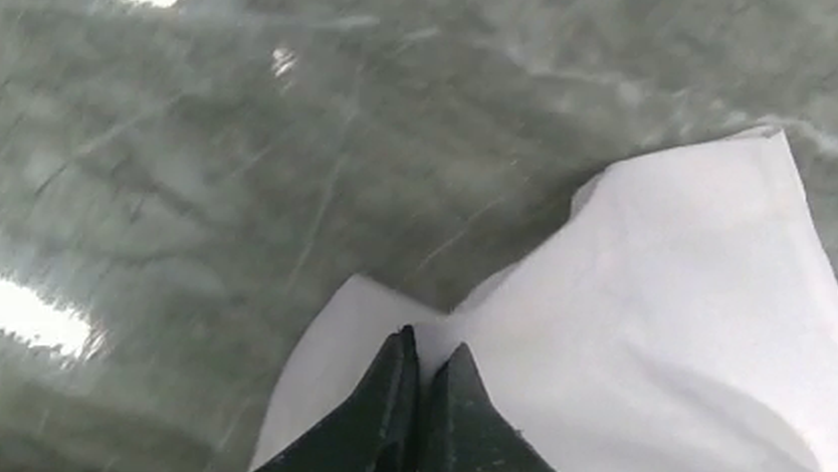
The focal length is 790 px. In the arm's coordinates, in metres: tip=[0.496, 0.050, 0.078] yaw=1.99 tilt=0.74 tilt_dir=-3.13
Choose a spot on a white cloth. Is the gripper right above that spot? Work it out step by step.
White cloth: at (672, 348)
Going straight down, the gripper lands at: (366, 282)
Offset right in the picture ≈ 0.091 m
Offset up in the picture ≈ -0.026 m
Picture right, in the arm's axes = (cos(yaw), sin(yaw)) = (cos(1.99), sin(1.99)) = (-0.407, 0.913)
Picture up, in the arm's axes = (-sin(yaw), cos(yaw)) = (-0.913, -0.407)
Move = offset right × picture right + offset up × picture up = 0.091 × (-0.407, 0.913) + (-0.026) × (-0.913, -0.407) = (-0.013, 0.094) m
Target = tip + move = (0.496, 0.050) + (-0.013, 0.094) = (0.483, 0.144) m
Distance to move = √((-0.013)² + 0.094²) = 0.095 m
Lined up (within 0.02 m)? 0.095 ≥ 0.02, so no
